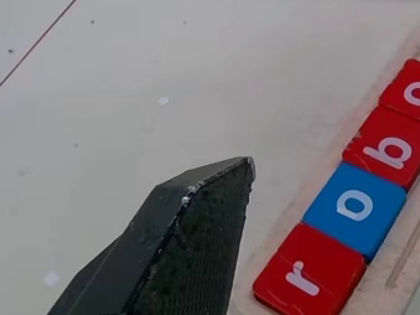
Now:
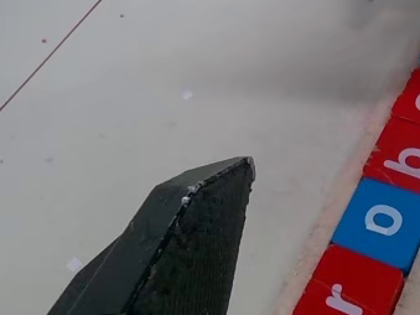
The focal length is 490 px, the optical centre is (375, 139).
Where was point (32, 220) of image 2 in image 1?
[30, 173]
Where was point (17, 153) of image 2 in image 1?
[25, 109]
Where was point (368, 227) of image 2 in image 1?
[339, 211]
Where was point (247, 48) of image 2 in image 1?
[251, 28]
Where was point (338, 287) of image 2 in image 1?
[300, 264]
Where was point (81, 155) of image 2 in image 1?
[82, 117]
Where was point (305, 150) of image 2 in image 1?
[291, 131]
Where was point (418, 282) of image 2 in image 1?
[380, 269]
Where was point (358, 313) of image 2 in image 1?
[315, 291]
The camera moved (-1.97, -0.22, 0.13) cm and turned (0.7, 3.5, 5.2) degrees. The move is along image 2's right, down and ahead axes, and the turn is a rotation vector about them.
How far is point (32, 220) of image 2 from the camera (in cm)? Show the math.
Same point in image 1: (30, 173)
Lens distortion: too large to triangulate
Depth by eye ~ 20.4 cm
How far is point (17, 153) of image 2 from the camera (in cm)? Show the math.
Same point in image 1: (25, 109)
Lens distortion: too large to triangulate
Depth by eye ~ 22.7 cm
